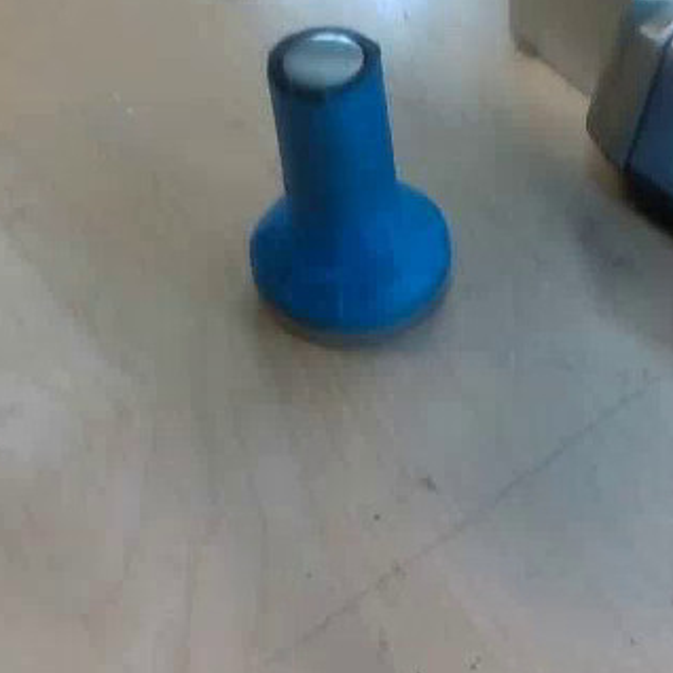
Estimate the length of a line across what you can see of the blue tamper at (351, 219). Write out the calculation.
True span ~ 7.5 cm
Opposite edges: (351, 30), (351, 341)
Apparent span = 341 - 30 = 311 px
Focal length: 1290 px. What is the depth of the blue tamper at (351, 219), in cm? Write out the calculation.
Distance from the camera = focal length * true span / apparent span = 1290 * 7.5 / 311 = 31.1 cm
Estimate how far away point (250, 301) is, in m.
0.331
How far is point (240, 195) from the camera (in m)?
0.357
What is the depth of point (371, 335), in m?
0.320
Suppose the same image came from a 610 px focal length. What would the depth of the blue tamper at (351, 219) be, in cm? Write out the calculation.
Distance from the camera = focal length * true span / apparent span = 610 * 7.5 / 311 = 14.7 cm
